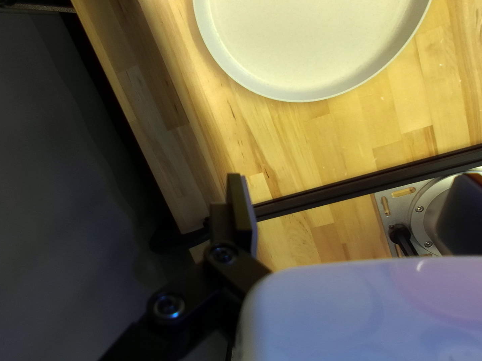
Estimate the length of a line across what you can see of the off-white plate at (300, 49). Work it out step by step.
Physical span ≈ 21.4 cm
Edges: (209, 50), (400, 50)
Apparent span = 400 - 209 = 191 px
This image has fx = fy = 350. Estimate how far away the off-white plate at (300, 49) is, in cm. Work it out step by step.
Depth = focal length × physical span / apparent span = 350 × 21.4 / 191 = 39.2 cm
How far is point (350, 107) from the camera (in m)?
0.434
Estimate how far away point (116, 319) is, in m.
0.519
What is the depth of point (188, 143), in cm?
49.7
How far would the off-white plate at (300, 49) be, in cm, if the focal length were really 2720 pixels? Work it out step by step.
Depth = focal length × physical span / apparent span = 2720 × 21.4 / 191 = 304.8 cm
